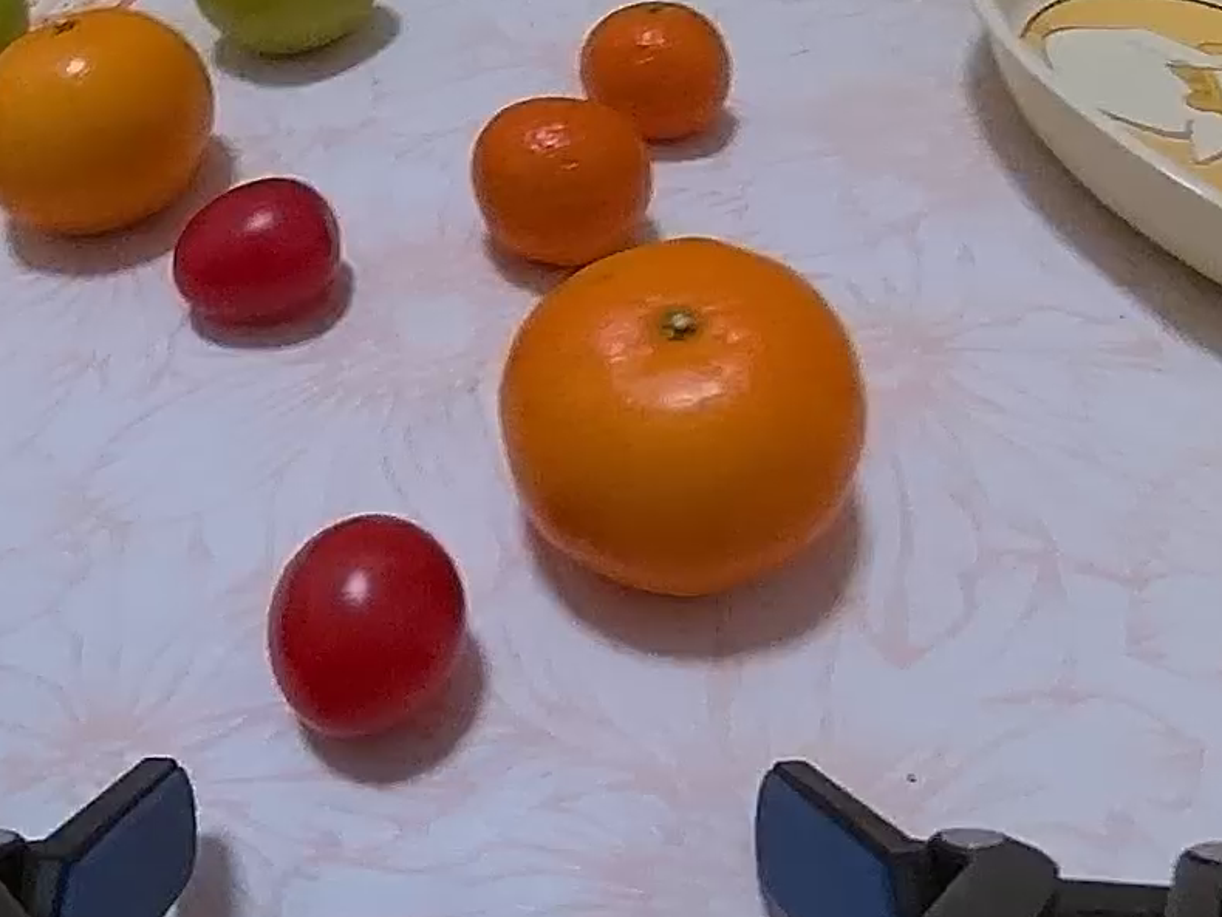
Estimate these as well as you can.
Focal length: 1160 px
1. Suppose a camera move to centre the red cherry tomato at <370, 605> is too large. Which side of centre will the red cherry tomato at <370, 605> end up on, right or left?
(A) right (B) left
A
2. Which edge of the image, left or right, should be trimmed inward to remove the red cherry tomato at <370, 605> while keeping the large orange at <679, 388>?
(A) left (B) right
A
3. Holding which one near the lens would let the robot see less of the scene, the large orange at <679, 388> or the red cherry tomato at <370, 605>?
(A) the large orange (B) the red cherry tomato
A
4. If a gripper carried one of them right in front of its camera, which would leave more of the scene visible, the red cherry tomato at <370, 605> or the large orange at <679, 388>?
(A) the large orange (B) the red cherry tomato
B
